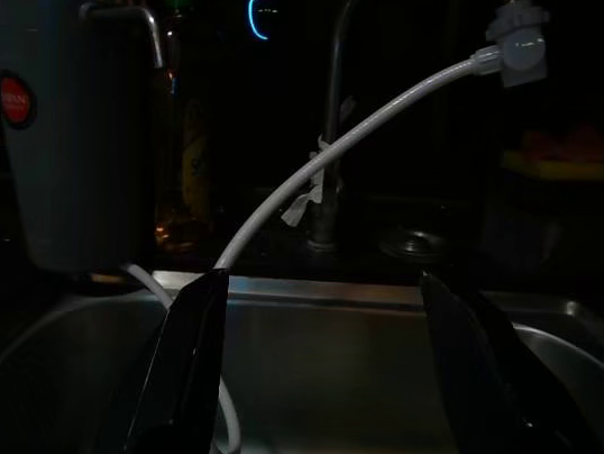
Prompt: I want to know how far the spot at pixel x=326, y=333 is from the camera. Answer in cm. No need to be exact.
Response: approx. 43cm

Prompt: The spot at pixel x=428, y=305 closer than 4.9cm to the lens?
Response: nope

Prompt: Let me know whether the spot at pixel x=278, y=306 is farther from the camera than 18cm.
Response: yep

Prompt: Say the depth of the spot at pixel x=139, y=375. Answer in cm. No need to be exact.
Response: approx. 7cm

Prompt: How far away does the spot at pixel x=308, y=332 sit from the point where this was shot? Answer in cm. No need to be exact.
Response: approx. 43cm

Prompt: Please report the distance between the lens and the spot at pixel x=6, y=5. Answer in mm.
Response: approx. 323mm

